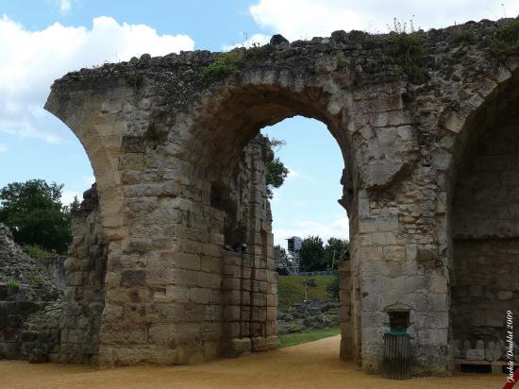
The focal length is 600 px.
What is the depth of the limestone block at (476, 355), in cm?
872.7
